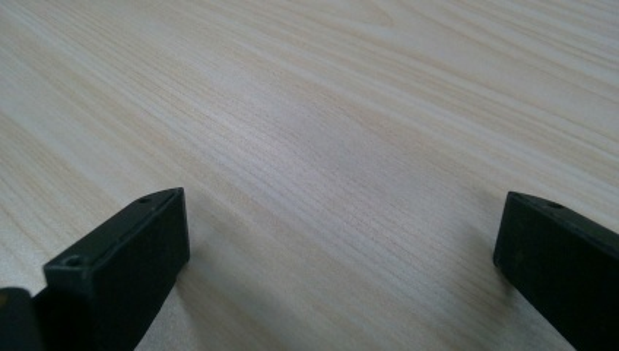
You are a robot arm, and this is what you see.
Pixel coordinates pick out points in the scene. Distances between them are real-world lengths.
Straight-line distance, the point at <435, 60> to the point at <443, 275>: 9 centimeters.
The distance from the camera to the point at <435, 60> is 13 centimeters.
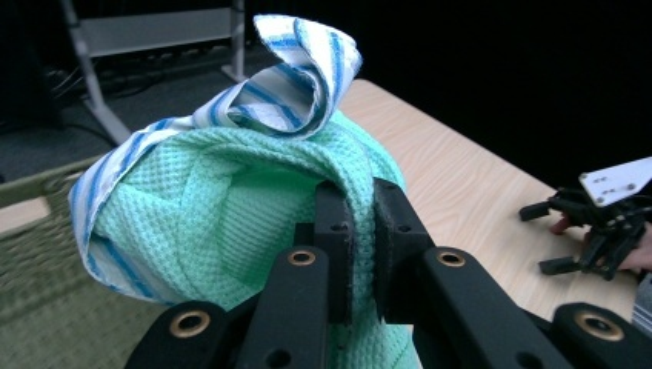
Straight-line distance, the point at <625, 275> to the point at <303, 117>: 58 centimeters.
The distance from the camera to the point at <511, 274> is 43 centimeters.
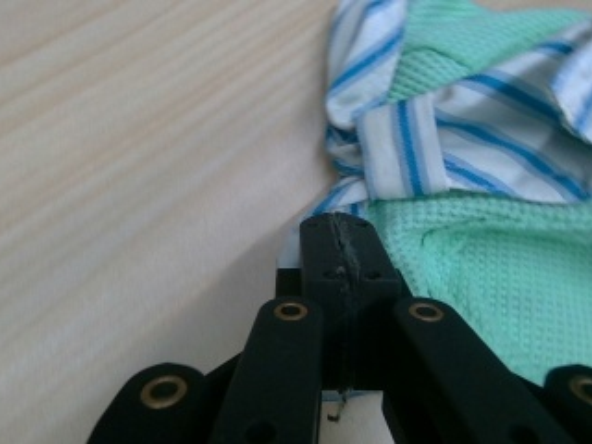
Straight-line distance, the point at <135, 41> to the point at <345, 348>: 13 centimeters.
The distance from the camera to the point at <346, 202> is 10 centimeters.
